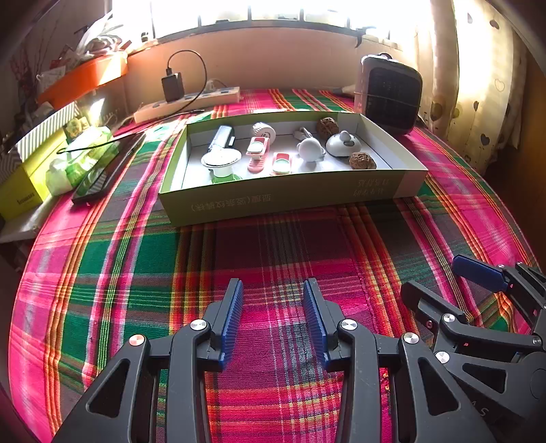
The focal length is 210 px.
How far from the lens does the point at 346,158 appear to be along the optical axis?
0.223 meters

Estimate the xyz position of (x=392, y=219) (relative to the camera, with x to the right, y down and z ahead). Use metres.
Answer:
(0.106, -0.011, 0.165)

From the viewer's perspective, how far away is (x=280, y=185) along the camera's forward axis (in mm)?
146

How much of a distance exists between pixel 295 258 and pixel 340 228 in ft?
0.153

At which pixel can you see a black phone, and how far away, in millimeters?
(109, 167), 229 millimeters

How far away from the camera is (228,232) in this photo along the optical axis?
0.157 meters

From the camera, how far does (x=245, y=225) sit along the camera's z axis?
16.2 centimetres

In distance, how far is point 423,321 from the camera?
0.088 meters

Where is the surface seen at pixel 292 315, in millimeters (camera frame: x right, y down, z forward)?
(11, 49, 117)

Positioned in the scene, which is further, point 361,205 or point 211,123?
point 211,123

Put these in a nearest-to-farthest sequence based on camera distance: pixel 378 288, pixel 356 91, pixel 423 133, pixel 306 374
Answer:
pixel 306 374 < pixel 378 288 < pixel 356 91 < pixel 423 133

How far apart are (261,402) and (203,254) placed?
0.106m

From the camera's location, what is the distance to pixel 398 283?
127mm

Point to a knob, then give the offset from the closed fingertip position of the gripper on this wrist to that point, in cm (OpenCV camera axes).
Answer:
[343, 144], offset (8.0, -13.3, 8.3)

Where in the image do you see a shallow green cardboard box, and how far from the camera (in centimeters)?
[273,198], 15.4 centimeters

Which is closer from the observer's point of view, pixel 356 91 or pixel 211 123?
pixel 211 123

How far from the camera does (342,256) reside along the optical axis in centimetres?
14.3

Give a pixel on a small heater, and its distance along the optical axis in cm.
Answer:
[391,95], 23.9 cm

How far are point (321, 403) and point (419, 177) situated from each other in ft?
0.662

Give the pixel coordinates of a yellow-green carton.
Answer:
[23,184]

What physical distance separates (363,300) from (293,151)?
0.585 ft

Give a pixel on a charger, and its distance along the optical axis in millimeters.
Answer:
[173, 87], 346 millimeters

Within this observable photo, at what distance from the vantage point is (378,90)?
0.786 ft
